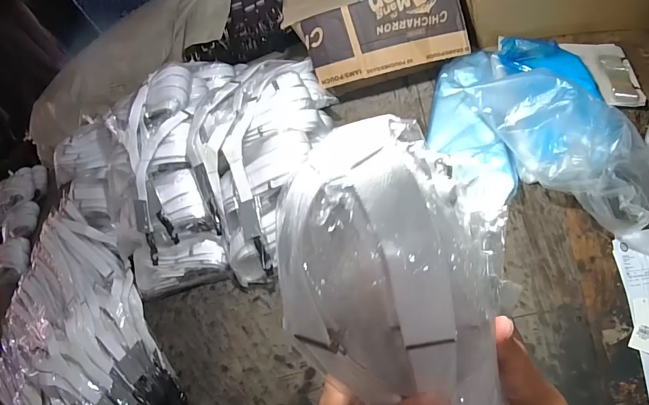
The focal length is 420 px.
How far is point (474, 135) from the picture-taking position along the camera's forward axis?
30.64 inches

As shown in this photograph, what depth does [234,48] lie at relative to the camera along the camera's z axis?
123.5 centimetres

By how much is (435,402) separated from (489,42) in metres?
0.94

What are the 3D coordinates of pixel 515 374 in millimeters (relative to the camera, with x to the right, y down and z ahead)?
(142, 127, 270)

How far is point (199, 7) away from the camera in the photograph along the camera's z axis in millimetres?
1240

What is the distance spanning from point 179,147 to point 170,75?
0.18m

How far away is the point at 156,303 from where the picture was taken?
901 mm

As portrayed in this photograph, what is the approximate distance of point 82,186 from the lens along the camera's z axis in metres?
1.01

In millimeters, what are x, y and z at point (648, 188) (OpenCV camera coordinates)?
(557, -55, 574)

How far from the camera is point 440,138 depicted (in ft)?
2.65

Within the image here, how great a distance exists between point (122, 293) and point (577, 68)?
1139 millimetres

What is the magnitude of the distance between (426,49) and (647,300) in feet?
2.13

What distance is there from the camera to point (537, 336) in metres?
0.57

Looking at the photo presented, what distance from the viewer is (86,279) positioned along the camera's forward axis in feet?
2.98

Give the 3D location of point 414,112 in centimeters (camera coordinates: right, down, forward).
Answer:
(19.6, -20.8, 91.7)

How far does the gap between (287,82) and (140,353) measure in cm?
62.2

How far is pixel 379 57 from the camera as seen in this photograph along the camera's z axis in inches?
33.34
